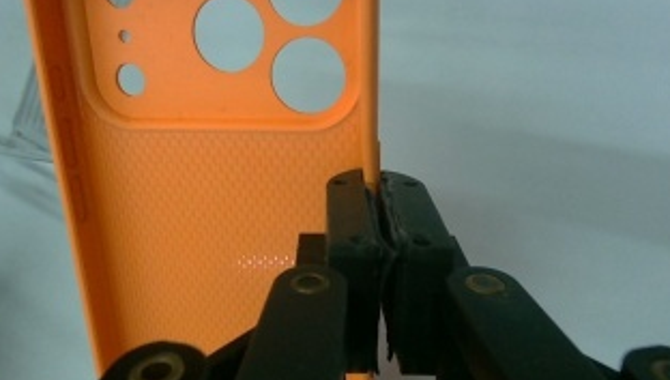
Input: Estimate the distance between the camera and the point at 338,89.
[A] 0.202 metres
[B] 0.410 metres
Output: A
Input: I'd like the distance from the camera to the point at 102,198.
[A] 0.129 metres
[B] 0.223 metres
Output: A
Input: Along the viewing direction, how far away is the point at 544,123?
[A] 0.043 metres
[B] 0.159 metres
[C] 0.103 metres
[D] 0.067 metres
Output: B
